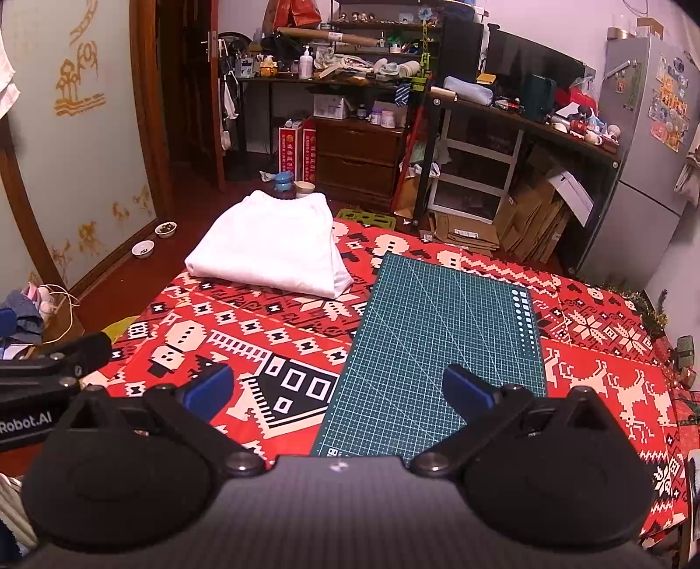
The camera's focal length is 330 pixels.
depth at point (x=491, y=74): 1.321m
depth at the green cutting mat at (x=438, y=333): 0.465m
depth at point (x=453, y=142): 1.595m
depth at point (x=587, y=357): 0.438m
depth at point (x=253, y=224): 0.576m
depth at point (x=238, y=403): 0.342m
